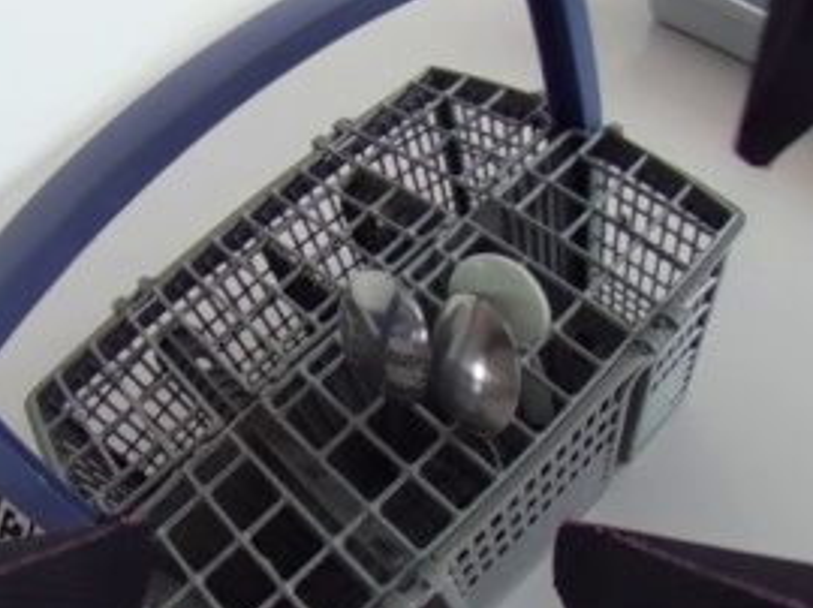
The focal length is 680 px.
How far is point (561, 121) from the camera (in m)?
0.23
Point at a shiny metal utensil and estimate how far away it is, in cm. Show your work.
Position in the image: (480, 371)
Edge pixels: (477, 296), (477, 431)
Span in the image = 431 - 296 = 135 px
True span ≈ 3.3 cm
Distance from the camera = focal length · true span / span in the image = 680 · 3.3 / 135 = 16.6 cm
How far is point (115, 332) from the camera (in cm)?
23.2
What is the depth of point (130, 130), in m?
0.12
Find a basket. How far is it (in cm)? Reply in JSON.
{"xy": [359, 522], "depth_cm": 17.2}
